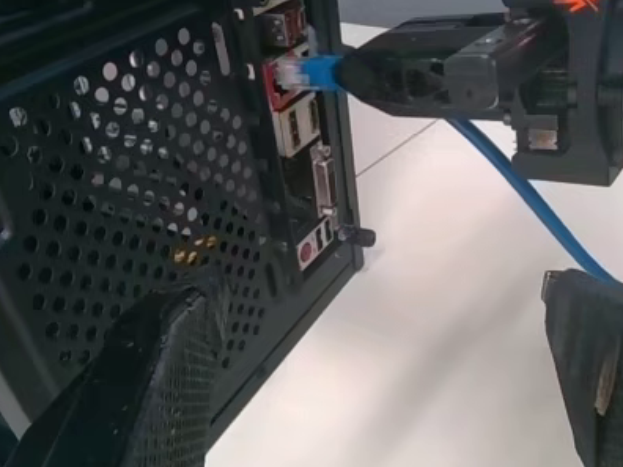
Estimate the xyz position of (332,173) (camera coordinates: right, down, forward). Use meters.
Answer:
(0.010, -0.028, 0.291)

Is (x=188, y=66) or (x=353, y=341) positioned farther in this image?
(x=353, y=341)

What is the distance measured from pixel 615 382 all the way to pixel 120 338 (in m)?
0.06

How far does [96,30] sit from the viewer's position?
0.571 feet

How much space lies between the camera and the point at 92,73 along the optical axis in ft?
0.57

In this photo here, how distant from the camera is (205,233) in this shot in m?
0.23

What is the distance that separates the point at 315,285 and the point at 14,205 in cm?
16.6

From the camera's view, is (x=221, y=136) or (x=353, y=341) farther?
(x=353, y=341)

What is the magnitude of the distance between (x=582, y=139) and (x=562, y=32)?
2.7 centimetres

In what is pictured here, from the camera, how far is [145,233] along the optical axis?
0.20 meters

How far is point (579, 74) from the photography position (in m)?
0.14

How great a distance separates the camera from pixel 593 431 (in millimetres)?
80

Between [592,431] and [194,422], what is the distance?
0.05 metres

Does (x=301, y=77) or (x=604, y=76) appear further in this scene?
(x=301, y=77)

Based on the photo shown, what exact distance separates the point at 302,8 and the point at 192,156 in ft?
0.27

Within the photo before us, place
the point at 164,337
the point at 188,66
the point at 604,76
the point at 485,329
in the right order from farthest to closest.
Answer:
the point at 485,329 → the point at 188,66 → the point at 604,76 → the point at 164,337

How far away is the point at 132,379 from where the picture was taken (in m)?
0.07

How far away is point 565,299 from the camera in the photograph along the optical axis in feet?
0.30

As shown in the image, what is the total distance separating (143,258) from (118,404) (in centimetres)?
14.3

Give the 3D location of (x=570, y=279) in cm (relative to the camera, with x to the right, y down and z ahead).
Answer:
(3.9, 0.7, 9.3)

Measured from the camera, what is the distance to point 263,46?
23.7 cm

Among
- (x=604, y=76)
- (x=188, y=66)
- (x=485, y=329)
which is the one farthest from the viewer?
(x=485, y=329)

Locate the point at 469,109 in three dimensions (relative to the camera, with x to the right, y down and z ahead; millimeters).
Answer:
(40, -31, 156)
